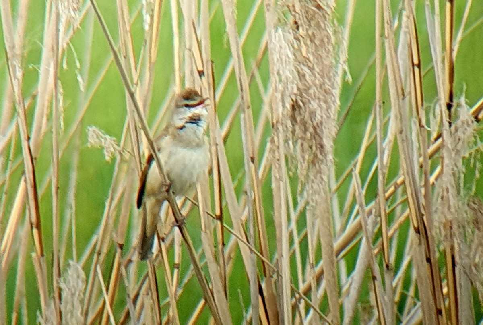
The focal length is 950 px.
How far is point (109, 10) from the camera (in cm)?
104.8
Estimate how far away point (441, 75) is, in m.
0.813
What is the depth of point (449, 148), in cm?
78.6
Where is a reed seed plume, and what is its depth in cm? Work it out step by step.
Location: (103, 142)
Opposite edges: (87, 129), (116, 154)
Size in pixels = √((116 − 87)² + (154 − 129)²) = 38 px
True size ≈ 3.5 cm
Depth = focal length × true size / size in pixels = 950 × 3.5 / 38 = 87.5 cm
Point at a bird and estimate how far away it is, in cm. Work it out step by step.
Location: (174, 162)
Opposite edges: (139, 256), (200, 95)
Size in pixels = √((200 − 139)² + (256 − 95)²) = 172 px
True size ≈ 15.7 cm
Depth = focal length × true size / size in pixels = 950 × 15.7 / 172 = 86.7 cm
